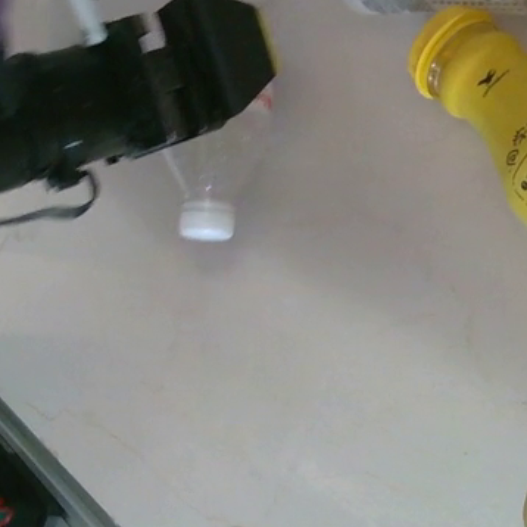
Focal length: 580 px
**Question:** how far is the hand from the white cap at (206,223) at the finger tips
In mm, please. Roughly is fine.
**Answer:** Approx. 270 millimetres

